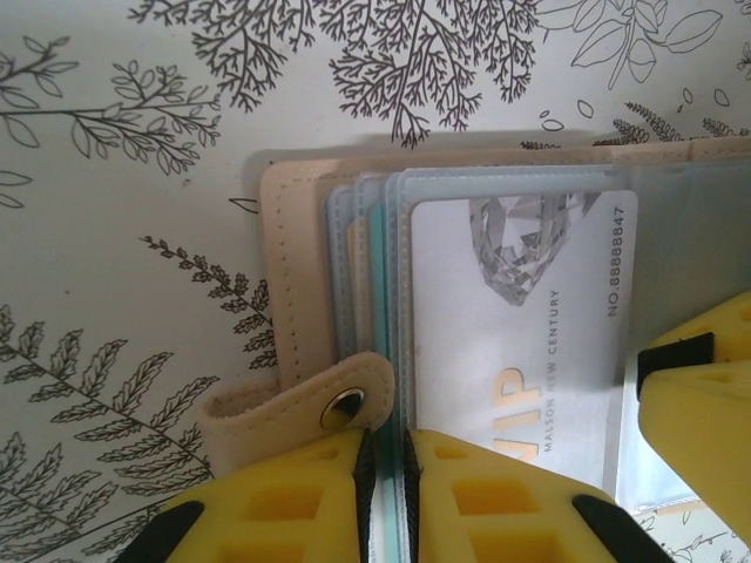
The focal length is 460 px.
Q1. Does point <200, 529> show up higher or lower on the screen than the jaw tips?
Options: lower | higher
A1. lower

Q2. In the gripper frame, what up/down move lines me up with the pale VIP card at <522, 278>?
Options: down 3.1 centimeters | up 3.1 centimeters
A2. up 3.1 centimeters

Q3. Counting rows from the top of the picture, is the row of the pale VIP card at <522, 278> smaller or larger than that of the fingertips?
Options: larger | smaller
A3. smaller

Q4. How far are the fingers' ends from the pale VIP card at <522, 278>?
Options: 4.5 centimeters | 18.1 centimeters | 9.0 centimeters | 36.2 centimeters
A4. 4.5 centimeters

